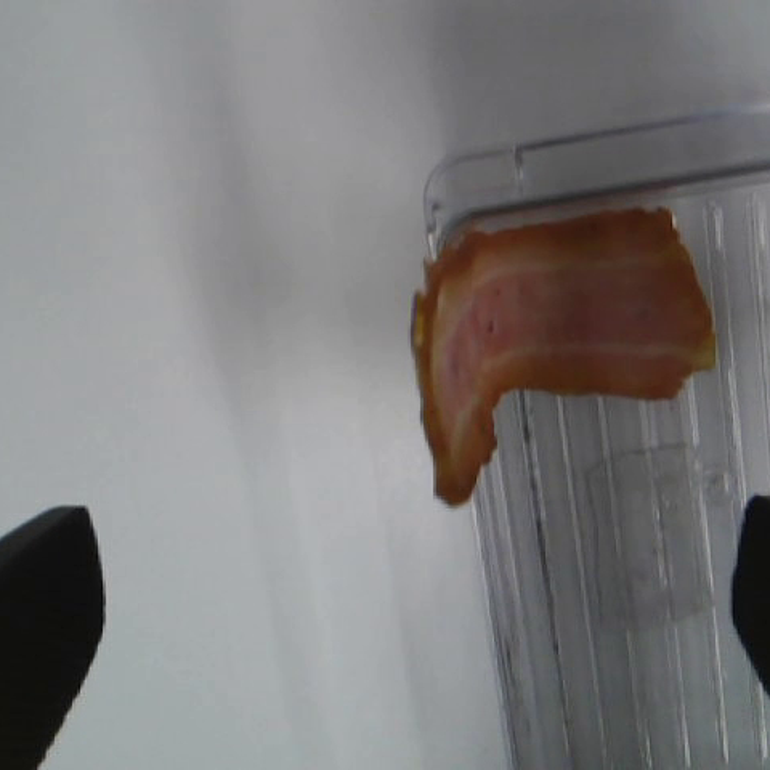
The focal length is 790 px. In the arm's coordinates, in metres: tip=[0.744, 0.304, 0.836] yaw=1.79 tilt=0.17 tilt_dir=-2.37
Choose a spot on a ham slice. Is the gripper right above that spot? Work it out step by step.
Ham slice: pixel (586, 303)
Spot straight below the gripper: (443, 383)
Error right in the image ≈ 0.038 m
Error up in the image ≈ 0.024 m
Image right, in the arm's axes = (cos(yaw), sin(yaw)) = (cos(1.79), sin(1.79)) = (-0.217, 0.976)
Image up, in the arm's axes = (-sin(yaw), cos(yaw)) = (-0.976, -0.217)
Move = error right · image right + error up · image up = 0.038 · (-0.217, 0.976) + 0.024 · (-0.976, -0.217) = (-0.032, 0.032) m
New position = tip + move = (0.744, 0.304) + (-0.032, 0.032) = (0.712, 0.336) m
Distance to move = √((-0.032)² + 0.032²) = 0.045 m
Lined up (within 0.02 m)? 0.045 ≥ 0.02, so no
